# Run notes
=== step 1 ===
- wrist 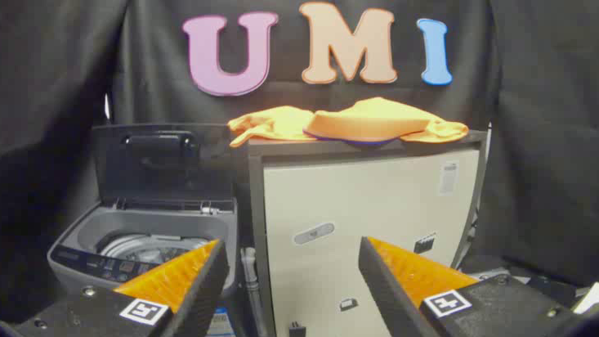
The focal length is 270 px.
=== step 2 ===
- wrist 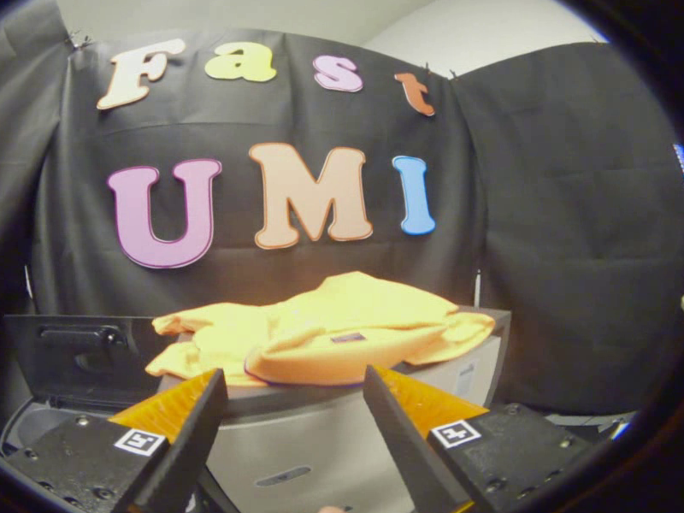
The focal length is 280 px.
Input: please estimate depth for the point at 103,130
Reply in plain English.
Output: Close to 0.478 meters.
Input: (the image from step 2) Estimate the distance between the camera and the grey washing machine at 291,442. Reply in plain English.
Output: Roughly 0.176 meters from the viewpoint.
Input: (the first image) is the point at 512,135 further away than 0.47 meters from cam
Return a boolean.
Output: true
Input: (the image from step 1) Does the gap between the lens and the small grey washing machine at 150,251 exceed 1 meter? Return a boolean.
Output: false
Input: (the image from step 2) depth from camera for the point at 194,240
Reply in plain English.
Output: Depth: 0.607 meters.
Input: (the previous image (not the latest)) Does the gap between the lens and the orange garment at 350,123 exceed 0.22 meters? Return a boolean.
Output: true
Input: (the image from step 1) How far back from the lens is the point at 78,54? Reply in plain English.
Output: Looks like 0.461 meters.
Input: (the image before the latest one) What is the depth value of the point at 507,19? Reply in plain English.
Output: Roughly 0.746 meters.
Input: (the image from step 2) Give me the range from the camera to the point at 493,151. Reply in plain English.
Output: The camera is 0.992 meters from the point at 493,151.
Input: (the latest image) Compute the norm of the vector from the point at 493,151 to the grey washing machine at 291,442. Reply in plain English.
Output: ~1.268 meters
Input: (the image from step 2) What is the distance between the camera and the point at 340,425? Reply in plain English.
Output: 0.196 meters, roughly.
